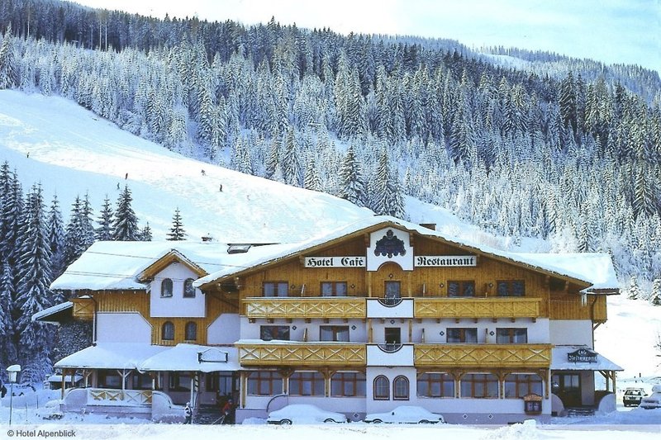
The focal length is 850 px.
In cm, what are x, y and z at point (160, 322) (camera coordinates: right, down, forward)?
(-854, 515, 4272)

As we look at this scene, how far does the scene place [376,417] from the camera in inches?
1470

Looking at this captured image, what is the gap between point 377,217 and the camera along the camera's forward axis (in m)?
38.8

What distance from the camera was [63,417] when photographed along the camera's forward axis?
127 ft

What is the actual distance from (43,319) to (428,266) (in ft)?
71.3

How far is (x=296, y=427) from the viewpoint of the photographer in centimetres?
2698

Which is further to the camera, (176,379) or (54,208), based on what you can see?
(54,208)

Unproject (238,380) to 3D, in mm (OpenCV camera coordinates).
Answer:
(-4581, 7970, 42250)

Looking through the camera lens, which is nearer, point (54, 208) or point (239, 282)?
point (239, 282)

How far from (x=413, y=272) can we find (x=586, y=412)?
34.0 ft

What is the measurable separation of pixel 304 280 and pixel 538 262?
10944 mm

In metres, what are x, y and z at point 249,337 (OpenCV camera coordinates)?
(-3.85, 5.61, 40.59)

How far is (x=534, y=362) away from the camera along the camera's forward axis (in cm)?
3816

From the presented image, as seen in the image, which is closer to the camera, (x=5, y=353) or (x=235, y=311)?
(x=235, y=311)

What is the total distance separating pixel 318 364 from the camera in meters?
38.8

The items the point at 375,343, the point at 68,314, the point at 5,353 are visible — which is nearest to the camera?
the point at 375,343

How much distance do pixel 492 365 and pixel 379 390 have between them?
17.3 feet

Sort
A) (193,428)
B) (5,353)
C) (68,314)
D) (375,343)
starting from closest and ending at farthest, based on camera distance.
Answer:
(193,428), (375,343), (68,314), (5,353)

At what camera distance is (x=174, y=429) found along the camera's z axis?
83.8ft

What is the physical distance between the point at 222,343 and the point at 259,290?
3.65 m

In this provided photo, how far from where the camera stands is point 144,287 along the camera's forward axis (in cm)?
4206

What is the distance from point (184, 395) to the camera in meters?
42.3

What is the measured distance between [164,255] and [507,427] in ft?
71.1
